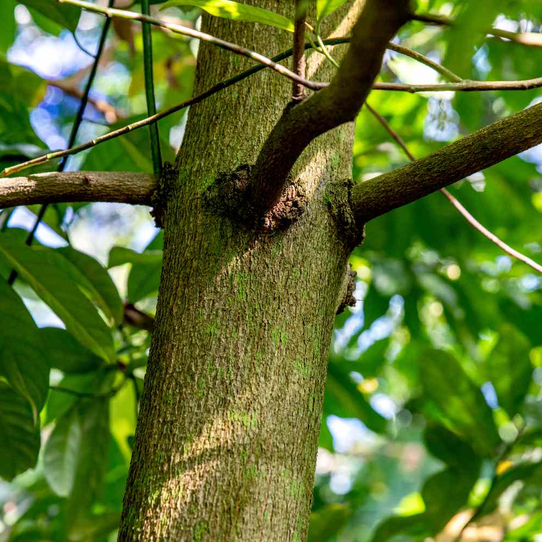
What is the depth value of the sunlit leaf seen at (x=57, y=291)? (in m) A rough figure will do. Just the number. 0.91
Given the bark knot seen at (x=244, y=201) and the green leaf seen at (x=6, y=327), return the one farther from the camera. green leaf
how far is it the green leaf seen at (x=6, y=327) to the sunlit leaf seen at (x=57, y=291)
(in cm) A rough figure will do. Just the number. 6
